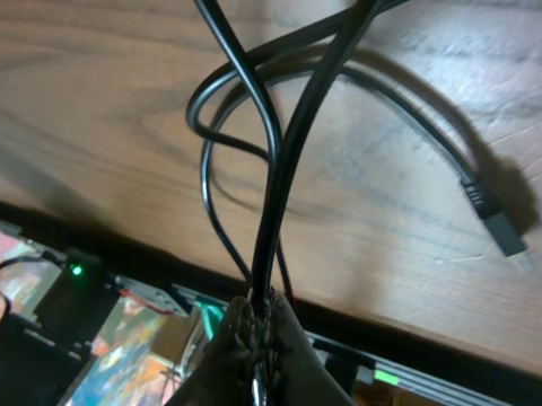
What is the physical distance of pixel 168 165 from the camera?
0.600 feet

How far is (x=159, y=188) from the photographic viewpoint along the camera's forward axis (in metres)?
0.21

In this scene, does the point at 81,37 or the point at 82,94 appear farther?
the point at 82,94

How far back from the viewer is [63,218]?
0.34 m

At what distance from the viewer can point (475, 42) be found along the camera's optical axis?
0.09 m

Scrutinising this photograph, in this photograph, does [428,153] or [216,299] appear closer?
[428,153]

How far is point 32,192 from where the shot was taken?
1.033ft

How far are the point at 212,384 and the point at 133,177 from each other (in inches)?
6.72

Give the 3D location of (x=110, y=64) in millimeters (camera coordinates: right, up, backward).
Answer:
(-62, 54, -138)

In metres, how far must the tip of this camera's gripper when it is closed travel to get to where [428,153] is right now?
0.08

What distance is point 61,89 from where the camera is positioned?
164 millimetres

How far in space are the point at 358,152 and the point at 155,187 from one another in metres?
0.13

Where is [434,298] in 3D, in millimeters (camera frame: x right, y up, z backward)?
(81, -48, -188)

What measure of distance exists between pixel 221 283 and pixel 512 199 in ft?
0.73

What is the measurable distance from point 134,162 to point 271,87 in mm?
108

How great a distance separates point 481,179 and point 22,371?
356 mm

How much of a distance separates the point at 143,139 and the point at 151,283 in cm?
17.5

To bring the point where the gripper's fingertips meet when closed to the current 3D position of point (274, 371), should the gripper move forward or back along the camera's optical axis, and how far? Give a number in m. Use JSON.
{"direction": "back", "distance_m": 0.031}

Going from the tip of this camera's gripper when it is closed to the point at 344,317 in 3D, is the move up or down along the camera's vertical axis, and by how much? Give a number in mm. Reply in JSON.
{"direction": "down", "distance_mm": 47}

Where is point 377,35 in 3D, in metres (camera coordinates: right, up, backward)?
(0.026, 0.041, -0.092)

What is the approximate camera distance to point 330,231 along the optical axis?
17.5 cm

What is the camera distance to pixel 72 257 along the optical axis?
1.123 feet

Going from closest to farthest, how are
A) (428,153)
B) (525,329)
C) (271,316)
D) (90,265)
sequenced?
(271,316) < (428,153) < (525,329) < (90,265)

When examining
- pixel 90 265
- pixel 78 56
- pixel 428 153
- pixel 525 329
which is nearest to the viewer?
pixel 428 153

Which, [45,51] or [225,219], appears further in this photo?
[225,219]

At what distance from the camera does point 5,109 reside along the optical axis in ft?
0.67

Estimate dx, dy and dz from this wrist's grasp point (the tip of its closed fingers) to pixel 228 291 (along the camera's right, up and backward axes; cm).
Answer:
(-2.9, -3.7, -19.8)
